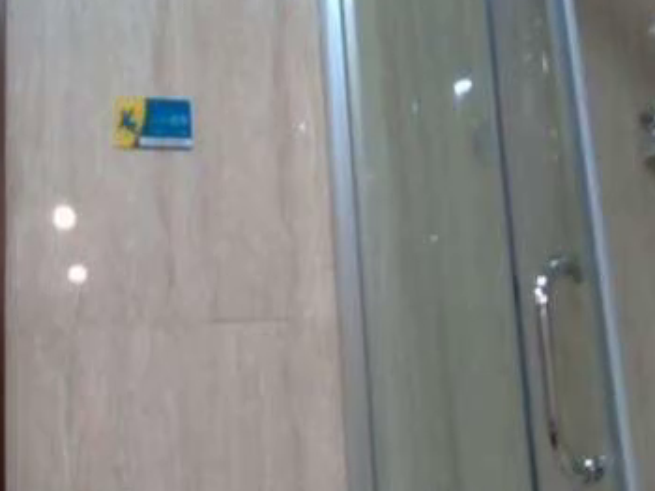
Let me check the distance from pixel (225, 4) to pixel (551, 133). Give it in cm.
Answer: 57.6
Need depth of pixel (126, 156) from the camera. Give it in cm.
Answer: 90.1
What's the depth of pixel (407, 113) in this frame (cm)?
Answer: 99.1
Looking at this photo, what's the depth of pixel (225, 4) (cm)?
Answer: 100.6
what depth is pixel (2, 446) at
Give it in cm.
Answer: 74.6
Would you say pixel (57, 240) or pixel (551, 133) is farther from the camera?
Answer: pixel (57, 240)
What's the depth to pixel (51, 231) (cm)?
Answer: 84.2
